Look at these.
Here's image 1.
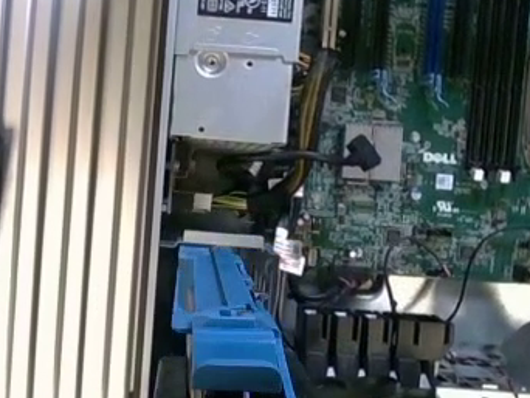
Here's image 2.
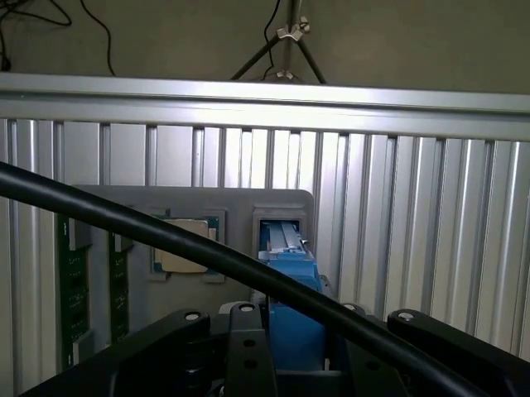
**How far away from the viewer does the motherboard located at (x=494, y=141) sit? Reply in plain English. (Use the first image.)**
It's about 49.9 cm away.

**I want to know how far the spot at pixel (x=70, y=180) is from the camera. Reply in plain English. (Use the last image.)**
Depth: 27.1 cm.

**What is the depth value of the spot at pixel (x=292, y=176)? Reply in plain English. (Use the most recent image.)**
It's 27.0 cm away.

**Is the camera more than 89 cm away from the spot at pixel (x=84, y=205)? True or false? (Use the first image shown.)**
False.

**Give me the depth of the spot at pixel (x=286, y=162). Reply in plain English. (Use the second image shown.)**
Around 27.0 cm.

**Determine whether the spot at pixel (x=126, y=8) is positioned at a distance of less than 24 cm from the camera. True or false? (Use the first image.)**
False.

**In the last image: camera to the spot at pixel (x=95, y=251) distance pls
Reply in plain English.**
Maybe 26.8 cm.

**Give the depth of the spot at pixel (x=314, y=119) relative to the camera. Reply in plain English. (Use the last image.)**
Looks like 26.7 cm.

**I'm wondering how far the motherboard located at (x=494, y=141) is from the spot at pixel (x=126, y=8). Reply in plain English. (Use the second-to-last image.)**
It comes to 30.9 cm.

